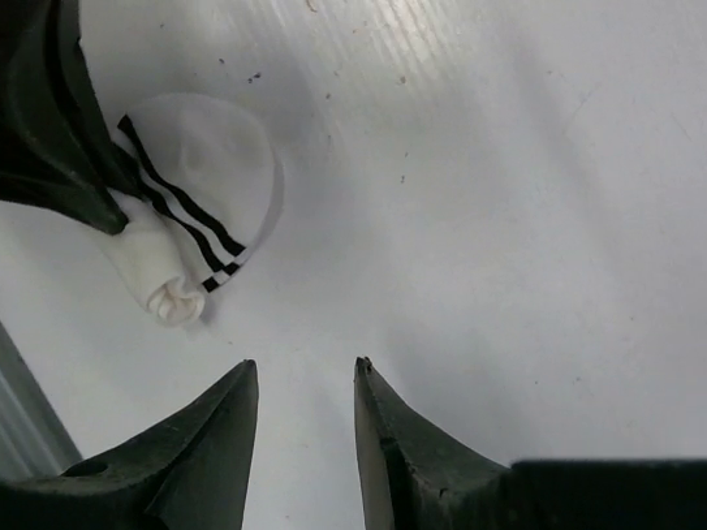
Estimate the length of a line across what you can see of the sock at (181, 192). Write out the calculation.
Actual span ≈ 9.0 cm
Endpoints: (117, 271), (247, 113)
Span in the image = √((247 − 117)² + (271 − 113)²) = 205 px
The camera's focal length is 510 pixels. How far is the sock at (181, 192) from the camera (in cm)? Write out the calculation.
Depth = focal length × actual span ÷ span in the image = 510 × 9.0 ÷ 205 = 22.4 cm
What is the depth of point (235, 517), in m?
0.119
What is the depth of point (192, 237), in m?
0.232
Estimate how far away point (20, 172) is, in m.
0.184
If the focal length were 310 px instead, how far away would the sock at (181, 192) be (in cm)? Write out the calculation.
Depth = focal length × actual span ÷ span in the image = 310 × 9.0 ÷ 205 = 13.6 cm
